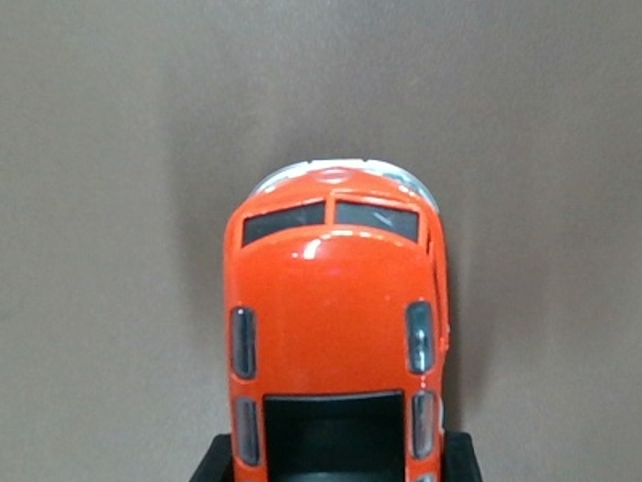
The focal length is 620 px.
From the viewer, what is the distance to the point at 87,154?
17.1cm

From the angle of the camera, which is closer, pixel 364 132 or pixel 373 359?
pixel 373 359

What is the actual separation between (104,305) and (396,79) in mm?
100

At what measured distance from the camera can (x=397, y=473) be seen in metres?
0.124

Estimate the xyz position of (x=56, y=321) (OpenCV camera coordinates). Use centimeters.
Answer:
(-7.2, 2.2, 17.8)

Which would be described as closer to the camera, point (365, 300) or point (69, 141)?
point (365, 300)

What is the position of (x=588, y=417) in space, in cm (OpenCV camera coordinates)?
(7.5, 4.9, 16.7)

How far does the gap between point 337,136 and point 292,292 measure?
0.058m

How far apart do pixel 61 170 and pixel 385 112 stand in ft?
0.287

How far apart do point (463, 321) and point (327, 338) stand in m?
0.060

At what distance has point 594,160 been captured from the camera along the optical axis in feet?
0.516

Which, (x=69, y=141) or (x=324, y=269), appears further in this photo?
(x=69, y=141)

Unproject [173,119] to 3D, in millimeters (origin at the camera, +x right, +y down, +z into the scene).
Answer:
(-38, -32, 167)

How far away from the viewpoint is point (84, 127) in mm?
170

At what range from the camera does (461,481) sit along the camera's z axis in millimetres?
131

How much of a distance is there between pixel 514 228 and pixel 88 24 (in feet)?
0.405

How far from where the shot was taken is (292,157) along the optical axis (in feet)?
0.543

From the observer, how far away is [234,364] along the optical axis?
0.125 meters

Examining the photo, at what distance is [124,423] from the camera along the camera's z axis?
18.0cm

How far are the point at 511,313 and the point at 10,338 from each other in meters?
0.138

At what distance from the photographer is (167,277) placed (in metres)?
0.173
